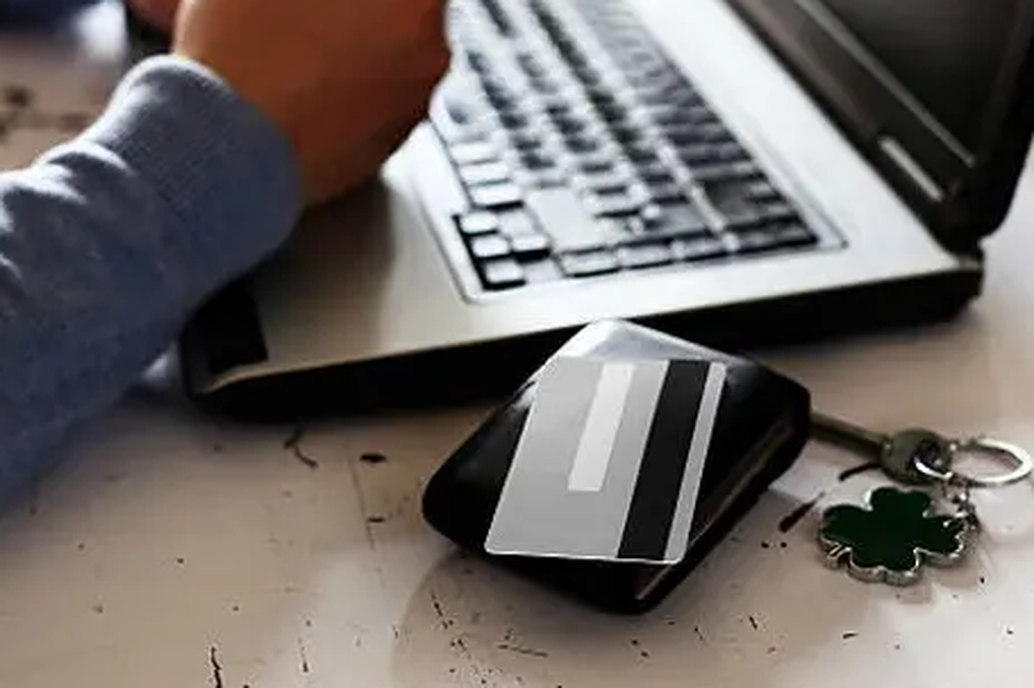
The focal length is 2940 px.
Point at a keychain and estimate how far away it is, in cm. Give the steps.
Location: (910, 507)
Edges: (821, 548), (1016, 446)
Apparent size = √((1016 - 821)² + (548 - 446)²) = 220 px
True size ≈ 6.8 cm
Depth = focal length × true size / apparent size = 2940 × 6.8 / 220 = 90.9 cm
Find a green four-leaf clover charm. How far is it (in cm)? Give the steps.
Location: (891, 537)
Edges: (819, 537), (966, 534)
Apparent size = √((966 - 819)² + (537 - 534)²) = 147 px
True size ≈ 4.5 cm
Depth = focal length × true size / apparent size = 2940 × 4.5 / 147 = 90.0 cm
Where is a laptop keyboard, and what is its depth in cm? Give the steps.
Location: (591, 144)
Edges: (451, 21), (732, 257)
Apparent size = √((732 - 451)² + (257 - 21)²) = 367 px
True size ≈ 13.4 cm
Depth = focal length × true size / apparent size = 2940 × 13.4 / 367 = 107.3 cm
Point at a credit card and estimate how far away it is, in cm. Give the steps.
Location: (610, 462)
Edges: (501, 555), (710, 362)
Apparent size = √((710 - 501)² + (555 - 362)²) = 284 px
True size ≈ 8.6 cm
Depth = focal length × true size / apparent size = 2940 × 8.6 / 284 = 89.0 cm
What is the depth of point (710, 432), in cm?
89.9
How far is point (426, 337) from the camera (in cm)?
95.8
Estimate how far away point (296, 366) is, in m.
0.94
